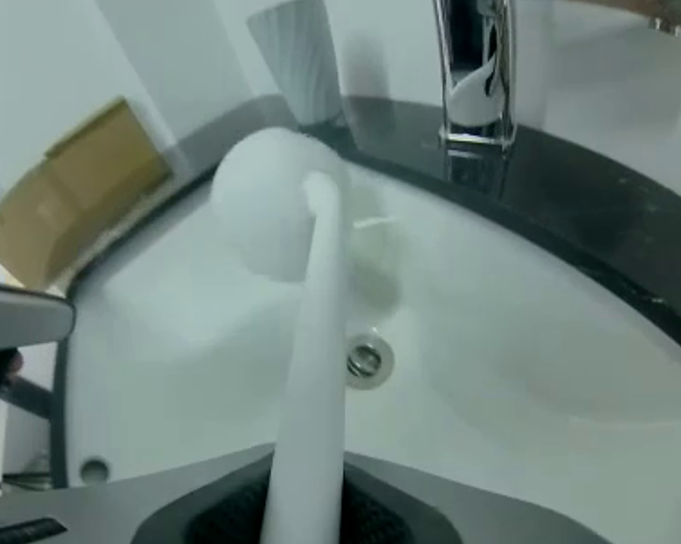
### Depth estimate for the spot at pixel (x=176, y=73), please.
46.5 cm

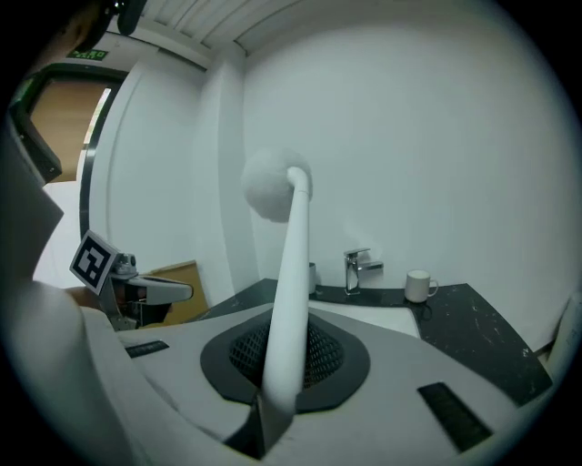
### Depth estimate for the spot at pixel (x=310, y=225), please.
67.2 cm

